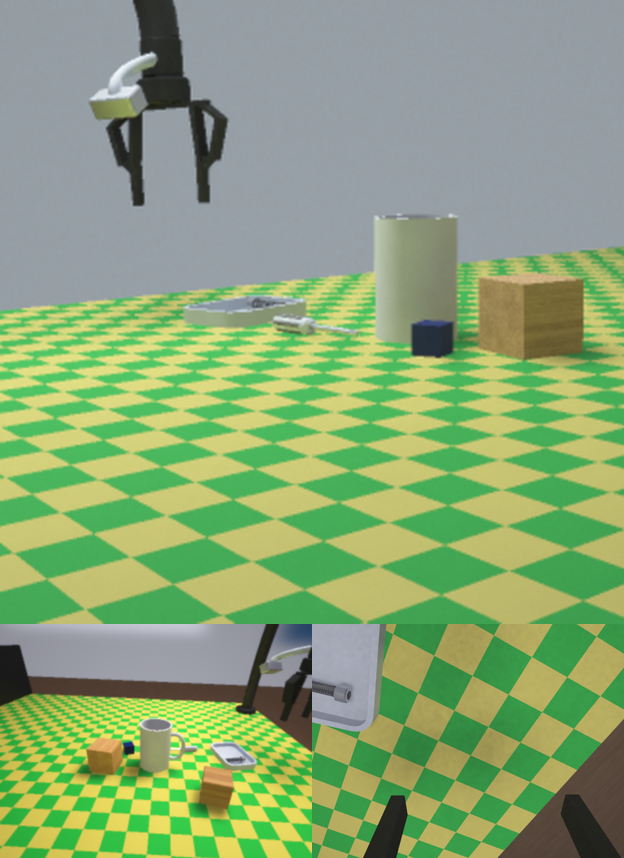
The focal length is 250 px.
Measured from the camera, the spot at pixel x=503, y=764 sits behind the spot at pixel x=529, y=676 by 4.5cm.
The depth of the bolt @ x=318, y=687 is 20.9cm.
The spot at pixel x=529, y=676 and the bolt @ x=318, y=687 are 18.1cm apart.
When the spot at pixel x=314, y=683 and the spot at pixel x=416, y=827 are compared by camera distance, the farther is the spot at pixel x=416, y=827.
Seen from the camera, the spot at pixel x=558, y=701 lies at a depth of 22.6cm.
In this image, the depth of the tray @ x=329, y=666 is roughly 21.1cm.
